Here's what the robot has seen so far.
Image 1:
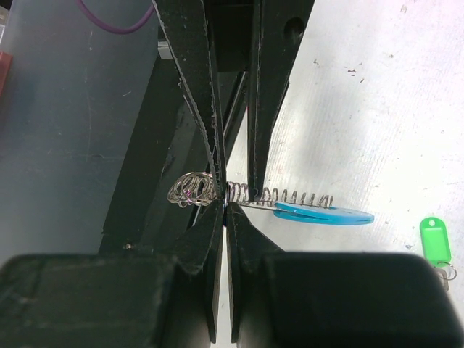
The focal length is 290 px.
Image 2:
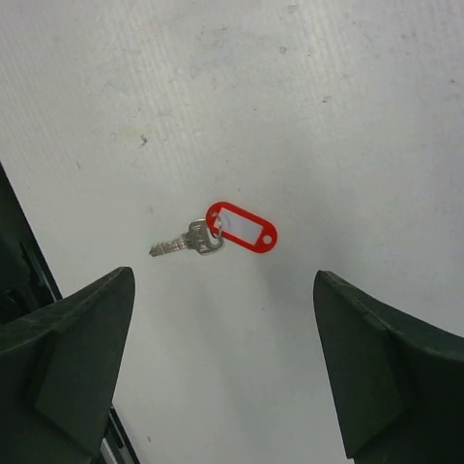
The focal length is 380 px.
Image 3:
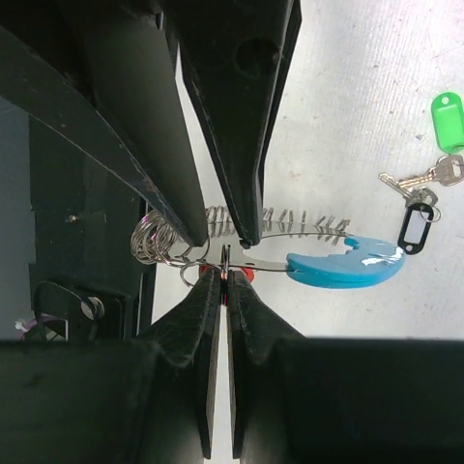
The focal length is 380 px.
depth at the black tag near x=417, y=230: 0.337 m.
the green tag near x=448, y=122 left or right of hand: Right.
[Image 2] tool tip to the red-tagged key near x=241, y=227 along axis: 0.081 m.
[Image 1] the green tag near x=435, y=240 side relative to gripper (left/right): Right.
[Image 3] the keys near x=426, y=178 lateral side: Right.
